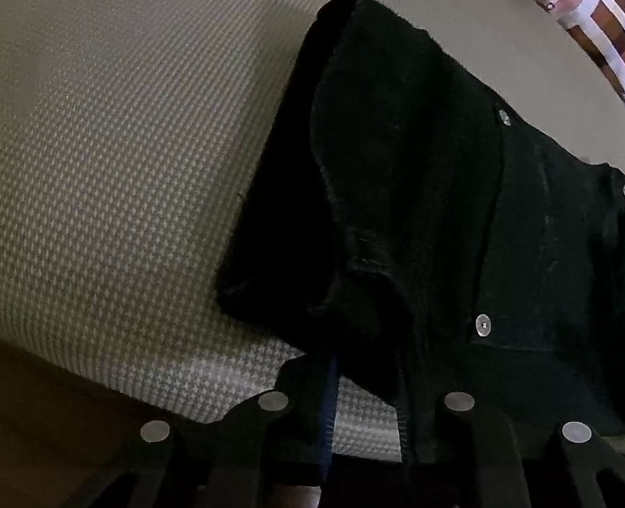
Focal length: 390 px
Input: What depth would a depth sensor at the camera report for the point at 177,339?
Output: 12.5 cm
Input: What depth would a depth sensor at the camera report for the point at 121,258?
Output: 12.3 cm
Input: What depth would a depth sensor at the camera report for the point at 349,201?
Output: 12.1 cm
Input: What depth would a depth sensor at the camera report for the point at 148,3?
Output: 14.8 cm
